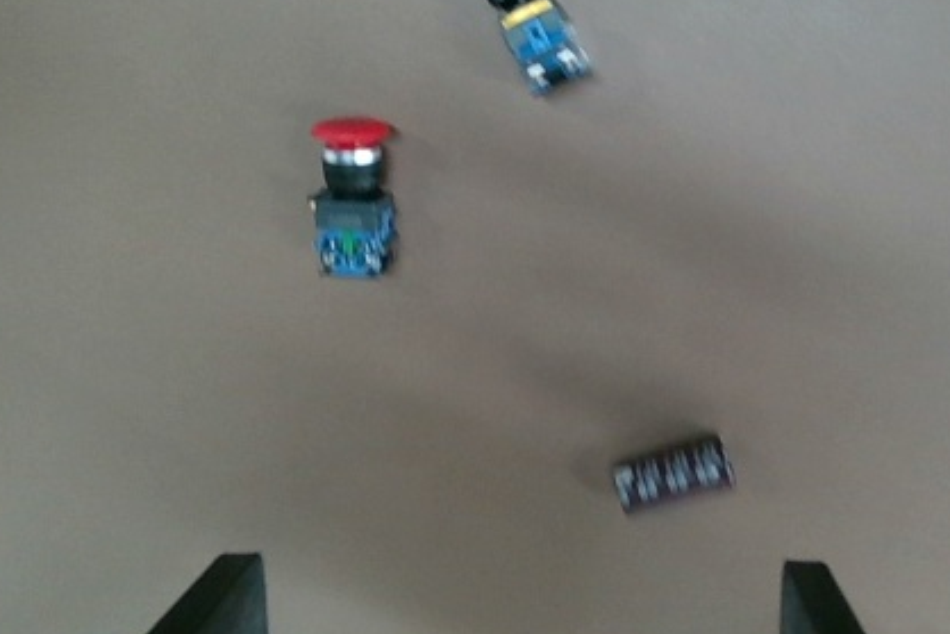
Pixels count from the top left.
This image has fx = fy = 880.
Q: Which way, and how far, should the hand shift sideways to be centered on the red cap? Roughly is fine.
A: Left: 10 cm.
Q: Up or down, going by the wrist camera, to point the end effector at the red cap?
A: Up.
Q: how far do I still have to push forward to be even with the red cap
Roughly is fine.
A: 28 cm.
